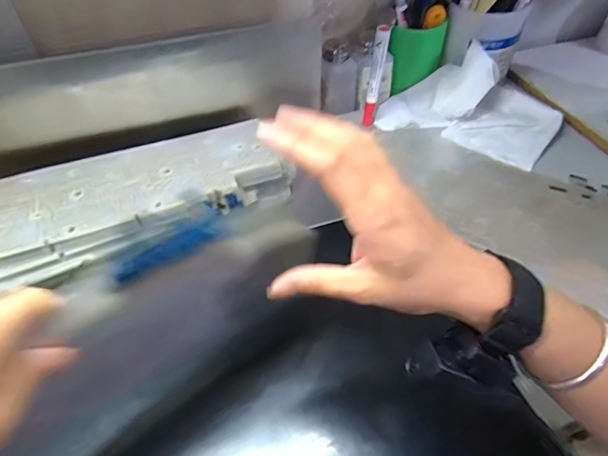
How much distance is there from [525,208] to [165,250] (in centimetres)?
43.6

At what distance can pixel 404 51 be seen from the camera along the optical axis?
0.612m

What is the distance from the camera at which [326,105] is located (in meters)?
0.639

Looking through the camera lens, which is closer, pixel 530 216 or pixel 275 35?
pixel 530 216

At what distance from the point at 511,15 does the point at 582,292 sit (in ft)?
1.265

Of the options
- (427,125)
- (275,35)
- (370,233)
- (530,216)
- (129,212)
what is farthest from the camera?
(427,125)

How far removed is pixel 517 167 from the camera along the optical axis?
562 mm

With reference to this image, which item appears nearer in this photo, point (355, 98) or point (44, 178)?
point (44, 178)

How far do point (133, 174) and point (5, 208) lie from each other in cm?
13.3

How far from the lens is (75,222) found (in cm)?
42.4

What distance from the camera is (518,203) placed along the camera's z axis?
1.661 ft

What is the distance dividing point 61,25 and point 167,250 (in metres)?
0.420

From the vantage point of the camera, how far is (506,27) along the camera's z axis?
58.6cm

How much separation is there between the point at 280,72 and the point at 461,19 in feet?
0.882

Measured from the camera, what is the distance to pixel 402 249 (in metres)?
0.238

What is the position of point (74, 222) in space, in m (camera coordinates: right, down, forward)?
(-0.233, -0.005, 0.424)

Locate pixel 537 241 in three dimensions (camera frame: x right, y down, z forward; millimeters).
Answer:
(260, 15, 464)

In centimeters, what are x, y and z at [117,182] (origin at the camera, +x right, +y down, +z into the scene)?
(-20.5, -5.0, 45.8)

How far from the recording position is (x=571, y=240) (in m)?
0.471

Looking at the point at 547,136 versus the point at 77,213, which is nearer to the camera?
the point at 77,213

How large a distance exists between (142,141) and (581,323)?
0.523m

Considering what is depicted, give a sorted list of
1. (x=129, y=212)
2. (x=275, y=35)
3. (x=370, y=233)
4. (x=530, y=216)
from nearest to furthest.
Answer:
(x=370, y=233) < (x=129, y=212) < (x=530, y=216) < (x=275, y=35)

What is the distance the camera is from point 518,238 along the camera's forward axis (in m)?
0.468
